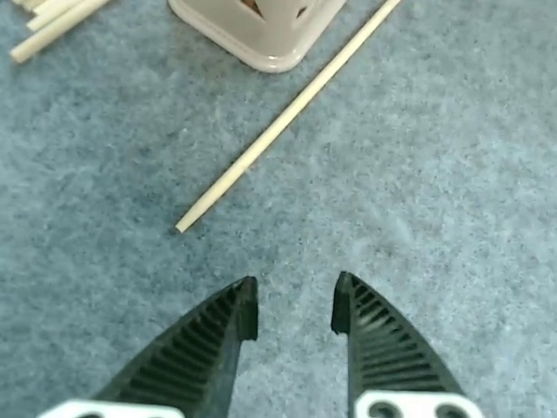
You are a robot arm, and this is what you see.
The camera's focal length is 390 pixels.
- How far does the camera sit from the single chopstick at (287, 114), in cm? Leave out the unit.
= 18.0
- Range to the basket at (262, 30), in cm? Leave out the unit.
= 16.9
- Distance of the single chopstick at (287, 114) relative to the spot at (225, 31), in cm? Leave out the unit.
= 4.8
- Next, the distance between the spot at (40, 37) and the basket at (262, 30). Report lengths in cm. Leave out the unit.
= 9.4
- Quick check: how far is the spot at (23, 250) from the spot at (251, 221), in cm? Leave out the unit.
= 8.5
- how far away is the spot at (397, 229) from the spot at (351, 177)
Report lengths in cm. Leave out the unit.
= 3.2
- Compute the depth of the spot at (251, 221) in camera coordinates. Report lengths in cm. Leave out the unit.
= 16.7
- Which of the spot at (522, 383) and the spot at (23, 250) is at the greater distance from the camera?
= spot at (522, 383)
